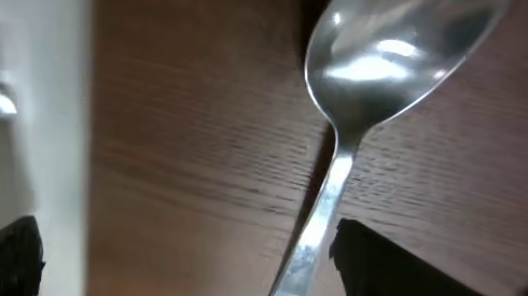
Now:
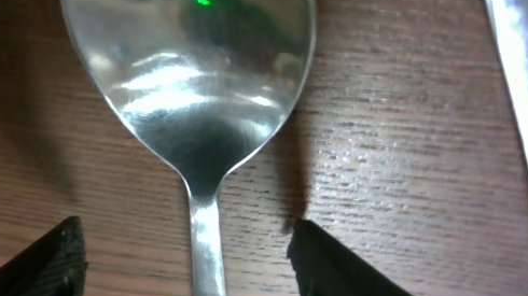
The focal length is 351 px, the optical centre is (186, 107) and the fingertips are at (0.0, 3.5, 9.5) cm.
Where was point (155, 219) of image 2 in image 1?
[289, 162]
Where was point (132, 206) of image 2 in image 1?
[275, 150]
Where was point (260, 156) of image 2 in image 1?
[398, 117]
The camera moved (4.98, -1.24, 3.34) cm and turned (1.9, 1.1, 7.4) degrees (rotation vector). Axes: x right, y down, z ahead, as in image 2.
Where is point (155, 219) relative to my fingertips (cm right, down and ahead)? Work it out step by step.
Same point in image 1: (289, 162)
Lens distortion: small
With the camera's turn undone = (289, 162) rotated by (-1.9, -1.1, -7.4) degrees = (289, 160)
Disparity in x = 289 - 155 = 134 px
Pixels from centre = 289 - 186 = 103 px
Depth = (focal length × move right - pixels from centre × move ahead) / disparity = (351 × 4.98 - 103 × 3.34) / 134 = (1747.98 - 344.02) / 134 = 1403.96 / 134 = 10.5 cm
Right of the camera = (x - centre x) × depth / focal length = (155 - 186) × 10.5 / 351 = -0.9 cm
Down from the camera = (y - centre y) × depth / focal length = (219 - 107) × 10.5 / 351 = 3.4 cm
Offset = (right, down, depth) - fingertips = (-0.9, 3.4, 10.5) - (0.0, 3.5, 9.5) = (-0.9, -0.1, 1.0) cm
Between the fingers? maybe
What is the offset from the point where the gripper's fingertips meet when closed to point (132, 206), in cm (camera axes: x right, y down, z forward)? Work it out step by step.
Same point in image 1: (275, 150)
Lens distortion: small
With the camera's turn undone = (275, 150) rotated by (-1.9, -1.1, -7.4) degrees = (274, 150)
Disparity in x = 274 - 132 = 142 px
Pixels from centre = 274 - 186 = 88 px
Depth = (focal length × move right - pixels from centre × move ahead) / disparity = (351 × 4.98 - 88 × 3.34) / 142 = (1747.98 - 293.92) / 142 = 1454.06 / 142 = 10.2 cm
Right of the camera = (x - centre x) × depth / focal length = (132 - 186) × 10.2 / 351 = -1.6 cm
Down from the camera = (y - centre y) × depth / focal length = (206 - 107) × 10.2 / 351 = 2.9 cm
Offset = (right, down, depth) - fingertips = (-1.6, 2.9, 10.2) - (0.0, 3.5, 9.5) = (-1.6, -0.6, 0.7) cm
Between the fingers? maybe
